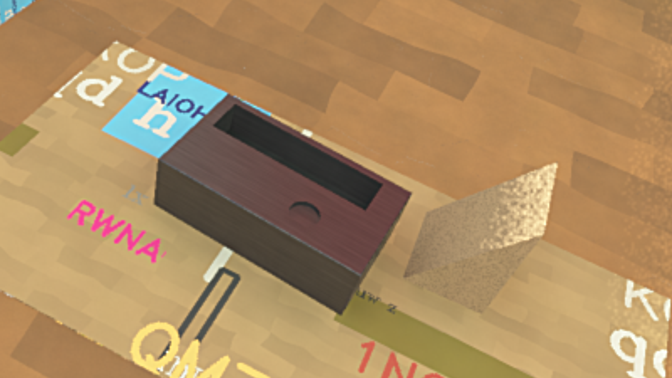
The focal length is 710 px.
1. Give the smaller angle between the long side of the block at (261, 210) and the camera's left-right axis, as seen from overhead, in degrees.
27
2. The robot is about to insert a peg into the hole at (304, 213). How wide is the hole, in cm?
2
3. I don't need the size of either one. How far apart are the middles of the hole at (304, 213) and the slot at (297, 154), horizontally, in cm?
4
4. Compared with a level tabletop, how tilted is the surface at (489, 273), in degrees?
90
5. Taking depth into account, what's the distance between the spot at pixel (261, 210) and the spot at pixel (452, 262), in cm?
11
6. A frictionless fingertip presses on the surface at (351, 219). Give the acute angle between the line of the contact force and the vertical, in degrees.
0
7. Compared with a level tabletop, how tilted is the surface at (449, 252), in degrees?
57
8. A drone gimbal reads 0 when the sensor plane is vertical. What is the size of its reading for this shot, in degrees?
45
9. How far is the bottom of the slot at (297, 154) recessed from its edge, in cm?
2
